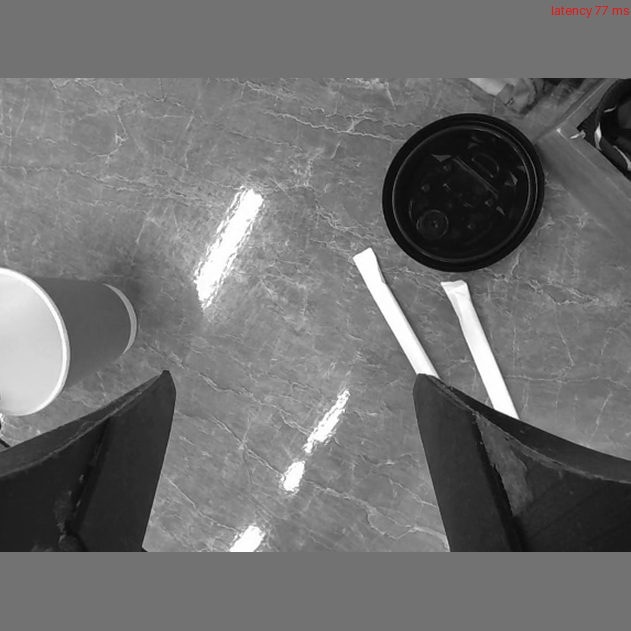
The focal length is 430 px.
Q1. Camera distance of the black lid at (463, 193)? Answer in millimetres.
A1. 273

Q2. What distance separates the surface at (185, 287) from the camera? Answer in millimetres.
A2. 320

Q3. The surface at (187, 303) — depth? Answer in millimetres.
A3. 321

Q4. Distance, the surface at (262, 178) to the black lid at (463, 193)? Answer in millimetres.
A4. 133

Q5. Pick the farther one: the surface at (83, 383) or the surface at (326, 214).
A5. surface at (83, 383)

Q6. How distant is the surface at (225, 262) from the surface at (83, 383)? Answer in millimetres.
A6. 162

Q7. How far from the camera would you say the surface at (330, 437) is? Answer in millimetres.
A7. 317

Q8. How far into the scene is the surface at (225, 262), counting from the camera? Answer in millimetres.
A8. 312

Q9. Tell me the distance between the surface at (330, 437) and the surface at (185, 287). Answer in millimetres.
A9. 155

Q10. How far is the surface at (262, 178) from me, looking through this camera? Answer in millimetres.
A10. 299

